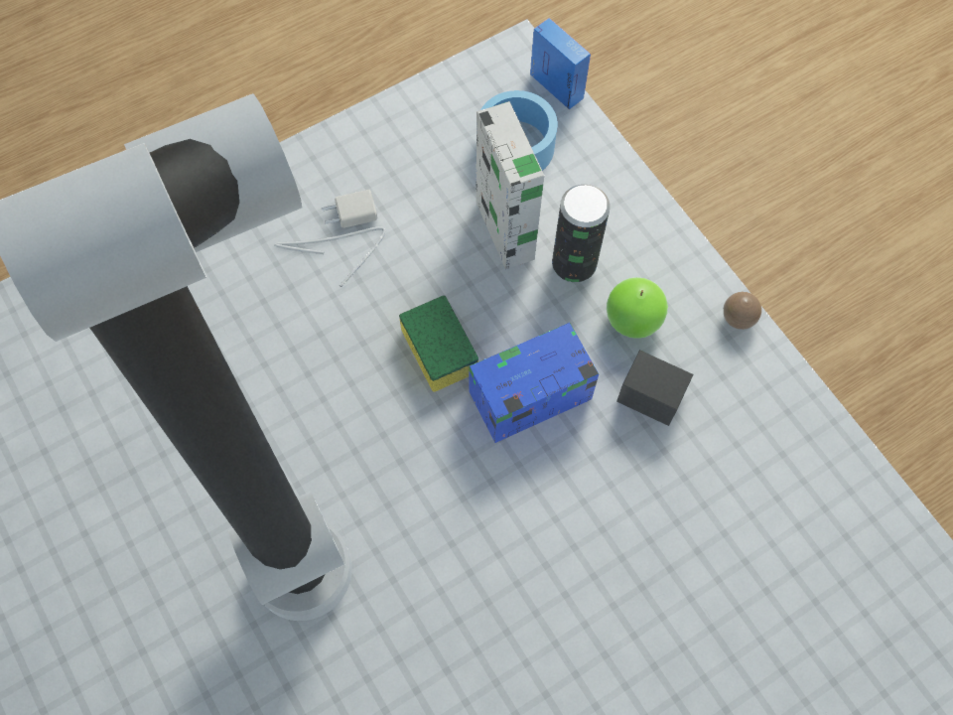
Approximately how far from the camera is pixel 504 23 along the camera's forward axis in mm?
2175

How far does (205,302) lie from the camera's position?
122.5cm

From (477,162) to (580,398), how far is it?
0.29 metres

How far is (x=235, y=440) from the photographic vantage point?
738mm

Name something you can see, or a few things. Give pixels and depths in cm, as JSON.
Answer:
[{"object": "can", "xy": [580, 232], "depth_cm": 113.0}]

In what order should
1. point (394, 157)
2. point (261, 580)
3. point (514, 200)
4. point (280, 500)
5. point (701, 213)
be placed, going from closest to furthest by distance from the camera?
point (280, 500), point (261, 580), point (514, 200), point (394, 157), point (701, 213)

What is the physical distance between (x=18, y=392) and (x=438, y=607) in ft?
1.72

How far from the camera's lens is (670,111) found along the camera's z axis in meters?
2.09

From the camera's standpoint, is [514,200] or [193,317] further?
[514,200]

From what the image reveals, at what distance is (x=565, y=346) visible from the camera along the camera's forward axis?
3.689 feet

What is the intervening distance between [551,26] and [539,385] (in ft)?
1.52

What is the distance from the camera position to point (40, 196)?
1.732ft

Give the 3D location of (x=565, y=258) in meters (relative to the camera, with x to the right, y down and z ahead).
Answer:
(0.100, -0.111, 1.191)

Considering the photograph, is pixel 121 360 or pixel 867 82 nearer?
pixel 121 360

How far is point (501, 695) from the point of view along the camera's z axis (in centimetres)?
105.4

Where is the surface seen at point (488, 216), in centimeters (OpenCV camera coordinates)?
(1.4, -16.4, 123.6)

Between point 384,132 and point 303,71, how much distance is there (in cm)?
88.5

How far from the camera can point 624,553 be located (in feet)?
3.65
